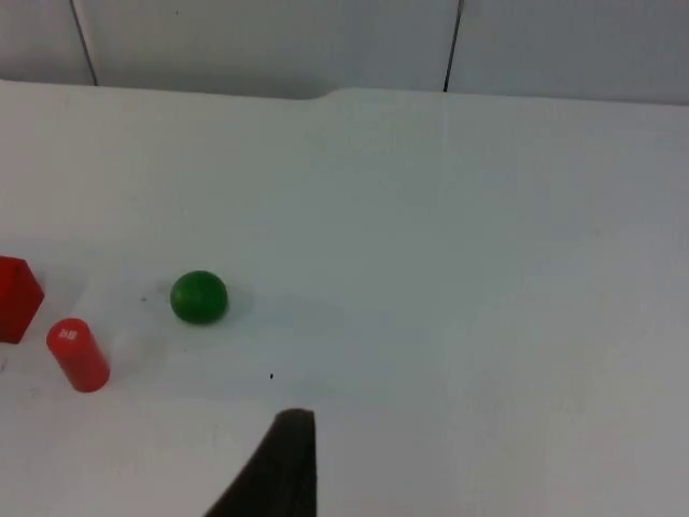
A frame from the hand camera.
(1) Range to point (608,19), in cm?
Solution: 65.8 centimetres
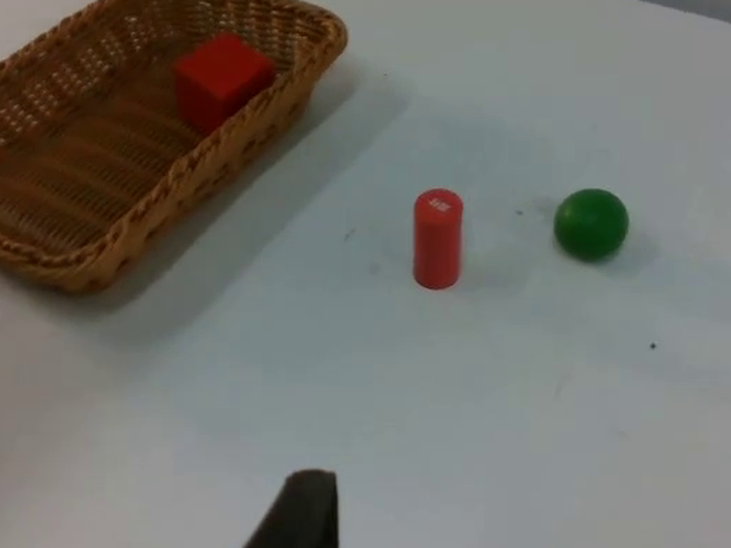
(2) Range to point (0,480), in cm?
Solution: 44.9 centimetres
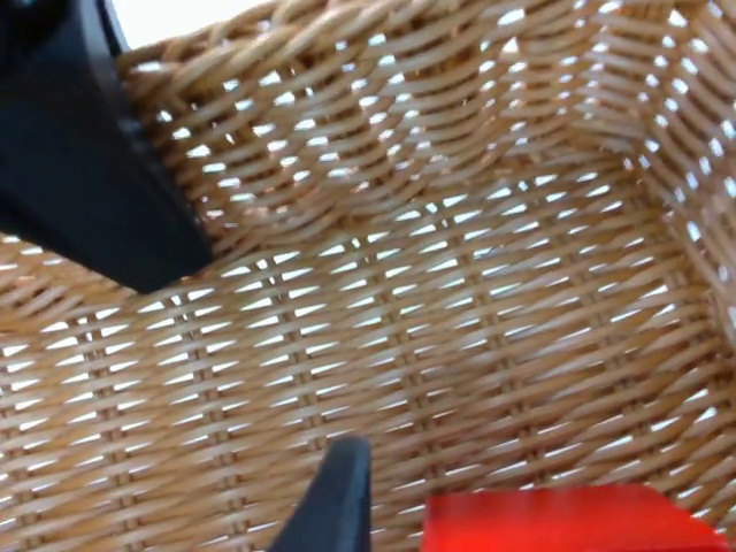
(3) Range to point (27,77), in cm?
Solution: 12.5 centimetres
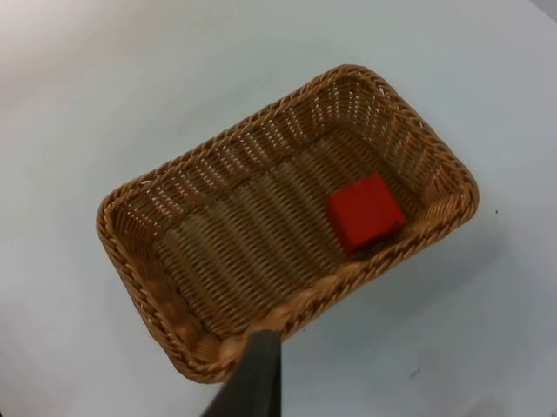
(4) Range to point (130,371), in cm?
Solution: 46.6 centimetres
